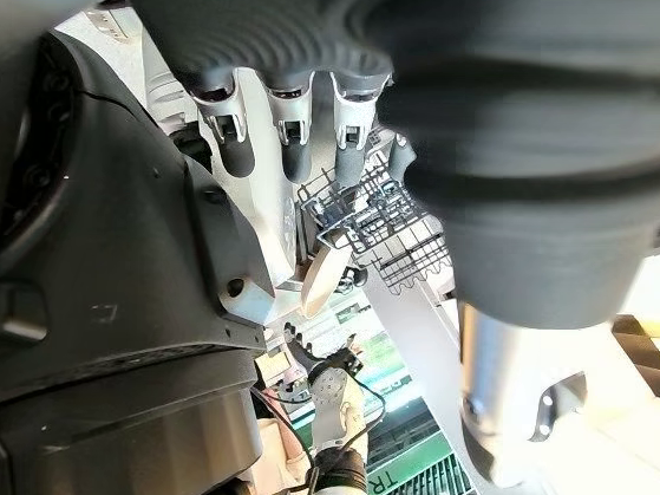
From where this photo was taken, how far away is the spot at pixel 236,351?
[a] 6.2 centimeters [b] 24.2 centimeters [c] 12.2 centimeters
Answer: [c] 12.2 centimeters
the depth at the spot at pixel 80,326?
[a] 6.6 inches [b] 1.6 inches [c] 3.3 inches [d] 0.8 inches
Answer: [c] 3.3 inches
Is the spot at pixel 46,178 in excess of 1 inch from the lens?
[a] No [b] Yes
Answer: [b] Yes
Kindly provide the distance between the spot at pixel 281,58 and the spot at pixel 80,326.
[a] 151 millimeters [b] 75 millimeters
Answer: [b] 75 millimeters
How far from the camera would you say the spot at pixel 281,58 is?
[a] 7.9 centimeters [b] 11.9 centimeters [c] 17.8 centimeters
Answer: [a] 7.9 centimeters
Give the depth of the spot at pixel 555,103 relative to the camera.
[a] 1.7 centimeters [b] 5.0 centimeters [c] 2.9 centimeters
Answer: [b] 5.0 centimeters
